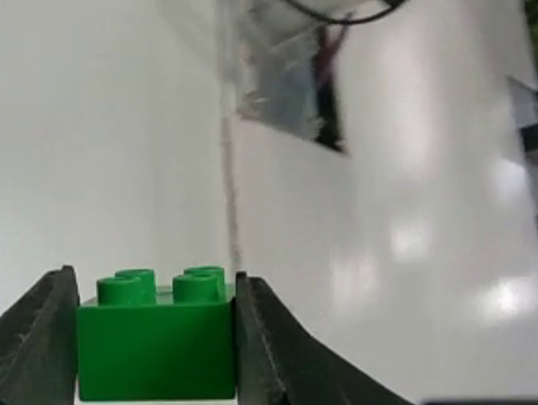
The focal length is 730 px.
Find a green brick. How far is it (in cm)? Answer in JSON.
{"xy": [153, 342], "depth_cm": 14.0}
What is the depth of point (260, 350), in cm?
10.2
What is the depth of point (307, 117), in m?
0.521
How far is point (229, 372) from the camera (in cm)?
13.9
